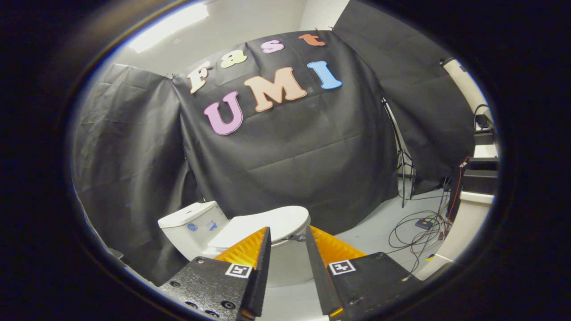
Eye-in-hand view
please estimate depth for the point at x=366, y=141 -> 79.4 centimeters
Quick check: how far is the point at x=350, y=140 from the point at x=274, y=195? -> 60.9 centimeters
Please estimate how far the point at x=366, y=241 lies from the point at x=195, y=190. -> 116.4 centimeters
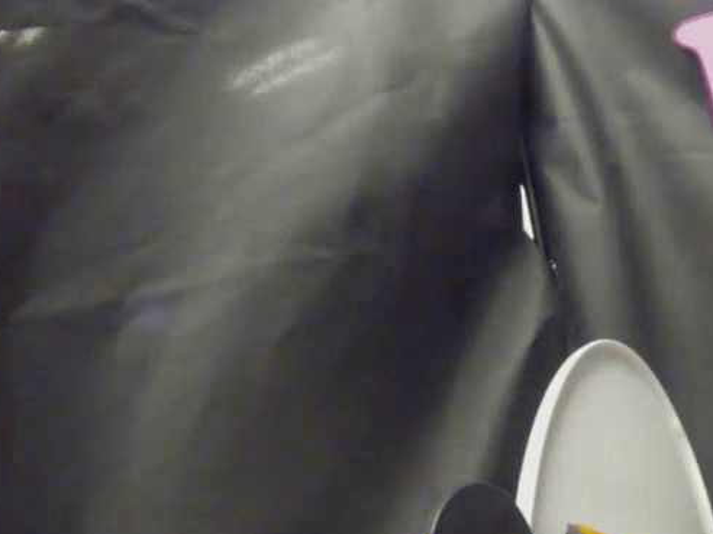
please estimate depth for the black wall seen at x=164, y=269 -> 28.3 centimeters
Quick check: how far is the black wall seen at x=164, y=269 from the point at x=303, y=210? -> 10.6 centimeters
Please estimate how far the point at x=229, y=187 lies from the point at x=652, y=206. -> 46.2 centimeters
